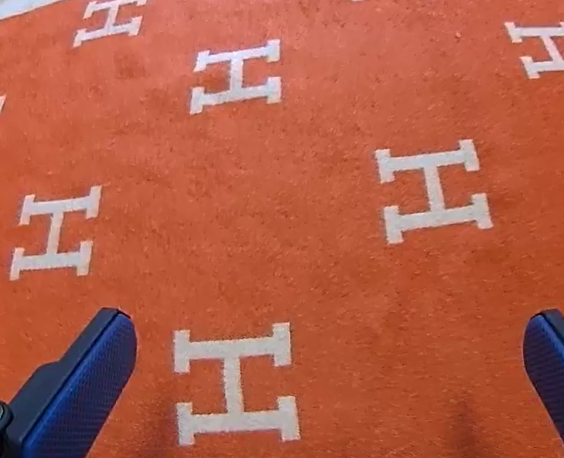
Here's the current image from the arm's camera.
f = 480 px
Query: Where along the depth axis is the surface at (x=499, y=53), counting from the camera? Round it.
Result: The camera is 9 in from the surface at (x=499, y=53).
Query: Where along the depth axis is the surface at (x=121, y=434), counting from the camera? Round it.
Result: The camera is 7 in from the surface at (x=121, y=434).
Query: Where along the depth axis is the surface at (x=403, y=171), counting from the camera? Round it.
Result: The camera is 8 in from the surface at (x=403, y=171).
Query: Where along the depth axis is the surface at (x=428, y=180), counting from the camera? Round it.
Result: The camera is 8 in from the surface at (x=428, y=180).
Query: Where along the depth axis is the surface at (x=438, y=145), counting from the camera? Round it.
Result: The camera is 8 in from the surface at (x=438, y=145).
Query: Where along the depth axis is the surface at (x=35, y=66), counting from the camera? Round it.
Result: The camera is 10 in from the surface at (x=35, y=66).
